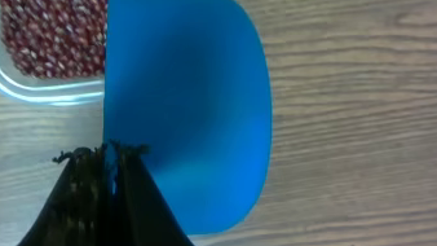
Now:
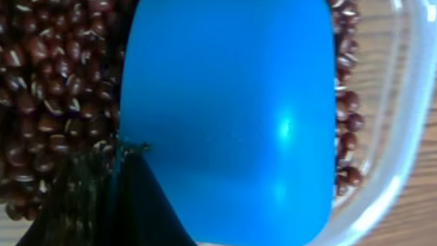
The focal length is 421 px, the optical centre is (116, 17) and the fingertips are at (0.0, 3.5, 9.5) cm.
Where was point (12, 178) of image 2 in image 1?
[21, 51]
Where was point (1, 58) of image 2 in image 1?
out of view
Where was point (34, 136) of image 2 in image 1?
[27, 30]
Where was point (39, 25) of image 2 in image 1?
out of view
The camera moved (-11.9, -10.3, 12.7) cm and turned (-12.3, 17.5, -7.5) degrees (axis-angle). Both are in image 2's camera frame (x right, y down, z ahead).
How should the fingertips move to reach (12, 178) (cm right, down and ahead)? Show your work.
In image 1: (21, 51)
Lens distortion: small
Corrected for the turn = (21, 51) rotated by (12.3, -17.5, 7.5) degrees = (-129, -66)
Parallax in y = -66 - 178 = -244 px
Pixels from centre = -66 - 17 = -83 px
Depth = (focal length * move down - pixels from centre * move ahead) / parallax = (421 * (-10.3) - (-83) * 12.7) / (-244) = (-4336.3 - (-1054.1)) / (-244) = -3282.2 / (-244) = 13.5 cm
Right of the camera = (x - centre x) * depth / focal length = (12 - 116) * 13.5 / 421 = -3.3 cm
Down from the camera = (y - centre y) * depth / focal length = (178 - 17) * 13.5 / 421 = 5.2 cm
From the fingertips = (right, down, depth) - fingertips = (-3.3, 5.2, 13.5) - (0.0, 3.5, 9.5) = (-3.3, 1.7, 4.0) cm
Between the fingers? no
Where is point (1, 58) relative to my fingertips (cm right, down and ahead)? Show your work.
In image 1: out of view, so can't triangulate
Depth by eye: about 12.5 cm
Right of the camera = (x - centre x) * depth / focal length = (1 - 116) * 12.5 / 421 = -3.4 cm
Down from the camera = (y - centre y) * depth / focal length = (58 - 17) * 12.5 / 421 = 1.2 cm
From the fingertips = (right, down, depth) - fingertips = (-3.4, 1.2, 12.5) - (0.0, 3.5, 9.5) = (-3.4, -2.3, 3.0) cm
Between the fingers? no
